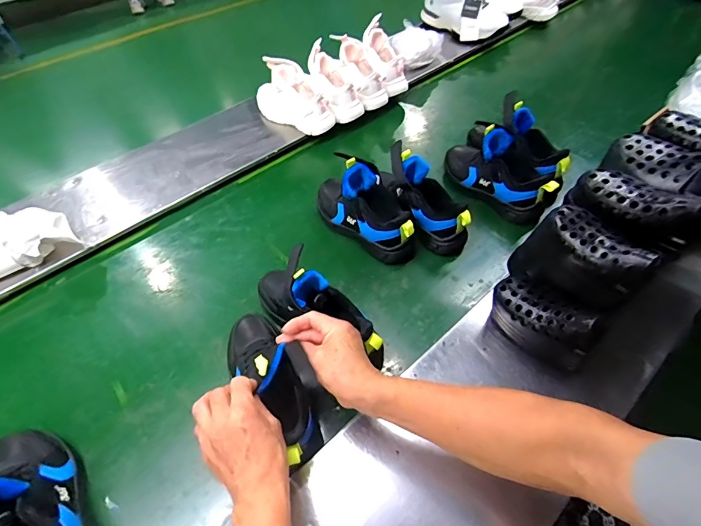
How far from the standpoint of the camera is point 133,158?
0.925 meters

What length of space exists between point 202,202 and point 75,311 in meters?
0.314

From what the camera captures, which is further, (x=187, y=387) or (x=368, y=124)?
(x=368, y=124)

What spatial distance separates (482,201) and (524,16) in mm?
955

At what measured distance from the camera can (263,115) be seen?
0.992 metres

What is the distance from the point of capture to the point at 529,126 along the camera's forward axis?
80.7 centimetres

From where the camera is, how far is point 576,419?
34.9 cm

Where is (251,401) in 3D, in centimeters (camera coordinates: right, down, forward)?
(-10.8, 15.1, 42.5)

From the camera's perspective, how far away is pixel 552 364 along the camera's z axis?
21.35 inches

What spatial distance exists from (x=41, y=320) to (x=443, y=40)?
1.246m

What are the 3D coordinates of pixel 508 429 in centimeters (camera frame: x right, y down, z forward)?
(14.9, 15.7, 36.7)

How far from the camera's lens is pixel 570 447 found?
340mm

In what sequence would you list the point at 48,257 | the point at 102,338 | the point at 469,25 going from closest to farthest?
the point at 102,338 < the point at 48,257 < the point at 469,25

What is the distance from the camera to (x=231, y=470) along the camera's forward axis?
39.7 cm

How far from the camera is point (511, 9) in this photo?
1332 millimetres

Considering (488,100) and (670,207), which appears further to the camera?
(488,100)

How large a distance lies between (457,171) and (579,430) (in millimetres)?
617

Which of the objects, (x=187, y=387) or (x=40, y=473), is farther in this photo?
(x=187, y=387)

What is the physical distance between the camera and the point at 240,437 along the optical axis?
39.9 centimetres

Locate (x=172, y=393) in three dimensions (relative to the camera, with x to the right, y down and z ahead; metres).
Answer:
(-0.267, 0.196, 0.584)

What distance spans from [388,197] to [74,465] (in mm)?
609

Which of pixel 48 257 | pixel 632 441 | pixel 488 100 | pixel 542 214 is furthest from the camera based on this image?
pixel 488 100

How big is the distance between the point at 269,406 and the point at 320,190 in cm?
47.4
